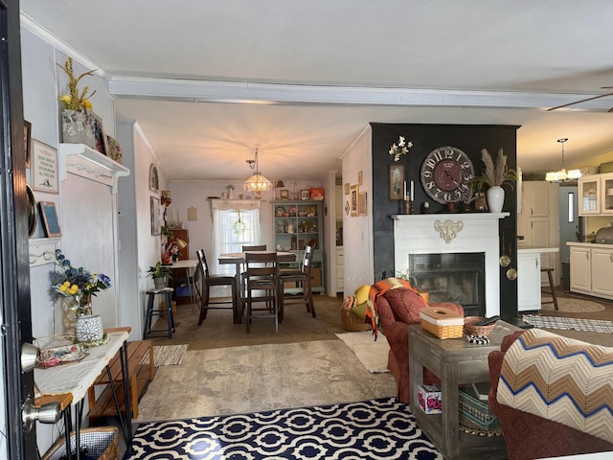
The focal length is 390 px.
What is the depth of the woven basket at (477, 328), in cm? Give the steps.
Edge pixels: (464, 325), (495, 327)
Actual span ≈ 17.1 cm
Apparent span = √((495 - 464)² + (327 - 325)²) = 31 px
Depth = focal length · actual span / apparent span = 390 · 17.1 / 31 = 215.1 cm
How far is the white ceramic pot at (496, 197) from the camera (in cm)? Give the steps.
Edge pixels: (495, 185), (495, 213)
Actual span ≈ 33.6 cm
Apparent span = 213 - 185 = 28 px
Depth = focal length · actual span / apparent span = 390 · 33.6 / 28 = 468.0 cm
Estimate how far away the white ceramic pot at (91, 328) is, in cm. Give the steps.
Edge pixels: (75, 328), (103, 328)
Actual span ≈ 14.7 cm
Apparent span = 103 - 75 = 28 px
Depth = focal length · actual span / apparent span = 390 · 14.7 / 28 = 204.8 cm
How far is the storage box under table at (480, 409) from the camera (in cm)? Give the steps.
Edge pixels: (471, 385), (471, 429)
Actual span ≈ 23.6 cm
Apparent span = 429 - 385 = 44 px
Depth = focal length · actual span / apparent span = 390 · 23.6 / 44 = 209.2 cm
